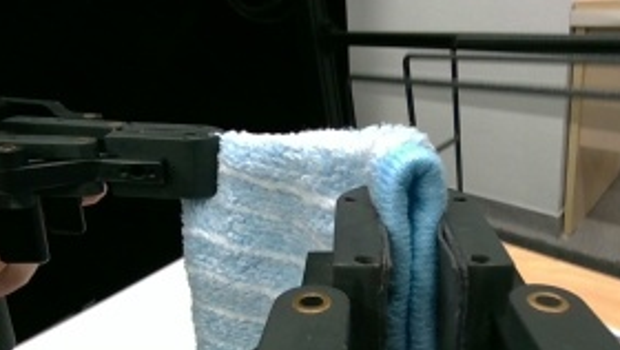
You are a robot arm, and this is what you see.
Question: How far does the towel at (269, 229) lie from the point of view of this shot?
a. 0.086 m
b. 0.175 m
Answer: b. 0.175 m

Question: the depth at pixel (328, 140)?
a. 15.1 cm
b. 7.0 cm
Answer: a. 15.1 cm

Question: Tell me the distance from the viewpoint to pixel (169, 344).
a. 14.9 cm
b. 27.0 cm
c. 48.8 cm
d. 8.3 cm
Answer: c. 48.8 cm

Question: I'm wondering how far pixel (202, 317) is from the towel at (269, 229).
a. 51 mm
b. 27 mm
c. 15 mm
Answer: a. 51 mm

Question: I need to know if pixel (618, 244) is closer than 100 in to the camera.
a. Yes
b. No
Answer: a. Yes

